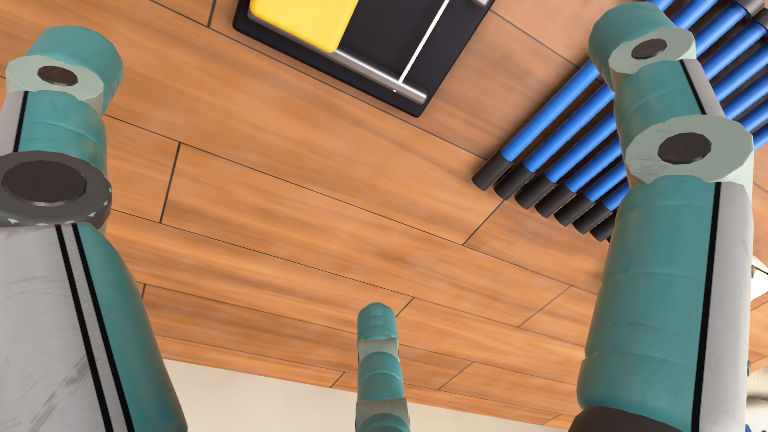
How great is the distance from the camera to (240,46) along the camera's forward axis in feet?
1.100

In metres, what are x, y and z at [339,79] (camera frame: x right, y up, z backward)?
(-0.039, 0.121, -0.350)

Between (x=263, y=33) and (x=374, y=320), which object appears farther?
(x=263, y=33)

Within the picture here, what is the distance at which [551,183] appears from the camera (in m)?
0.429

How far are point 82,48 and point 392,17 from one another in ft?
0.878

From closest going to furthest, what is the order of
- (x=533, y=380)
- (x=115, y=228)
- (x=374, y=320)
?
(x=374, y=320) < (x=115, y=228) < (x=533, y=380)

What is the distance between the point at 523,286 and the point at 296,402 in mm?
1080

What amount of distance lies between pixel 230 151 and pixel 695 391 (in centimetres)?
41.3

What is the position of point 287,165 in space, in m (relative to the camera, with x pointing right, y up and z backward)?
(-0.102, 0.053, -0.417)

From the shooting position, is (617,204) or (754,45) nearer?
(754,45)

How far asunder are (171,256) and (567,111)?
0.486m

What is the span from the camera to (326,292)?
1.845 ft

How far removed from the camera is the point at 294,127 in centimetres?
38.8

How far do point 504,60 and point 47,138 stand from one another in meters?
0.357

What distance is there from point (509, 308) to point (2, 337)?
633 millimetres

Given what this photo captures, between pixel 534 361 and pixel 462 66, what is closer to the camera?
pixel 462 66

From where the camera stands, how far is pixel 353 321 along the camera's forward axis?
0.614m

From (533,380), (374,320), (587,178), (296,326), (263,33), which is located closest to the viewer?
(374,320)

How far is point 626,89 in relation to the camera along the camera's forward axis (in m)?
0.086

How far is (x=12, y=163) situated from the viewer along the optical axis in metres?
0.064

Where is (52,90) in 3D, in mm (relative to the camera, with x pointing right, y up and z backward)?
(-67, 25, -80)

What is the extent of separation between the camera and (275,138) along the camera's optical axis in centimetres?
39.5

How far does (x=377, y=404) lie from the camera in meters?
0.135
